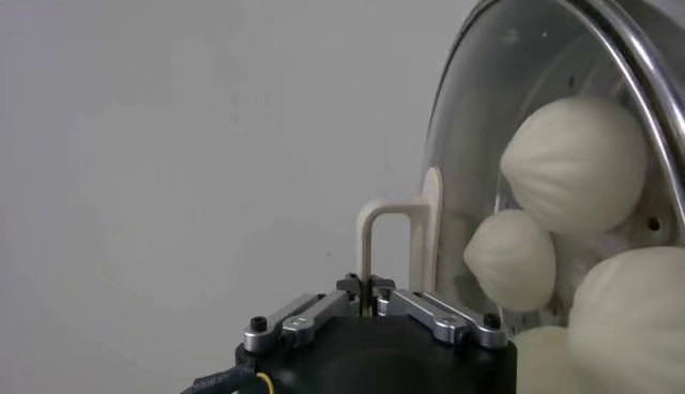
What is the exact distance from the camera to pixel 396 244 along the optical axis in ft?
1.71

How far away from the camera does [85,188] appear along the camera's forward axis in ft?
1.71

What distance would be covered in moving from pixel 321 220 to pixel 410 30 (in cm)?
29.6

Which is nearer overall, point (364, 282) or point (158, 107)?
point (364, 282)

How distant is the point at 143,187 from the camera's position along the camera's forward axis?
518 mm

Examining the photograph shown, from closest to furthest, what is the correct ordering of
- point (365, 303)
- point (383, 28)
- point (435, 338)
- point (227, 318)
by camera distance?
1. point (435, 338)
2. point (365, 303)
3. point (383, 28)
4. point (227, 318)

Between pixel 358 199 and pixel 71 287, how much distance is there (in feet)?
1.51

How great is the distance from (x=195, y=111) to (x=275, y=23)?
0.17m

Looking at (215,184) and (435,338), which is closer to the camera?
(435,338)

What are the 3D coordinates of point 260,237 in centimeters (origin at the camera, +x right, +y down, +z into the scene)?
(-12.6, 5.4, 51.9)

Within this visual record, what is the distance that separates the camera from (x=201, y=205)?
0.51 m

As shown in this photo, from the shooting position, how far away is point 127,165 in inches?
20.30

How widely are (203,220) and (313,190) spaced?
167mm

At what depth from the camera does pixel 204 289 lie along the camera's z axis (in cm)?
52.6

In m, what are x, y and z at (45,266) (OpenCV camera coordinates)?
(-0.460, 0.100, 0.532)

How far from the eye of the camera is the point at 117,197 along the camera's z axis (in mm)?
521

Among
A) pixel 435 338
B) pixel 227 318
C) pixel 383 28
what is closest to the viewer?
pixel 435 338

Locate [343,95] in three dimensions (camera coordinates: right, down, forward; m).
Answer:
(-0.004, -0.148, 0.498)

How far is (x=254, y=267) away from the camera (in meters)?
0.52

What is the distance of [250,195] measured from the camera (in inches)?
20.16

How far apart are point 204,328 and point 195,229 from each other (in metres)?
0.15

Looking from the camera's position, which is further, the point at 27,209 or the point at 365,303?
the point at 27,209

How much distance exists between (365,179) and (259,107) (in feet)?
0.60
